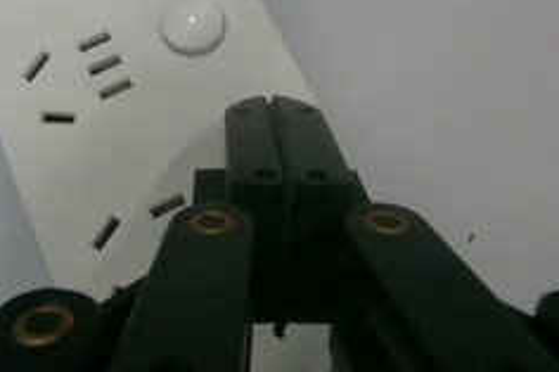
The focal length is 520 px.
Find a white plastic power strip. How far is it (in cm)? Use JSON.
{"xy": [121, 39], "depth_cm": 11.9}
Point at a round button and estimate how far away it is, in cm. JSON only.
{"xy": [195, 24], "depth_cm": 11.7}
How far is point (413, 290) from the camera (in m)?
0.063
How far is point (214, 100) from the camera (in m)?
0.115
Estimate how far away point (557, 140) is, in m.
0.141
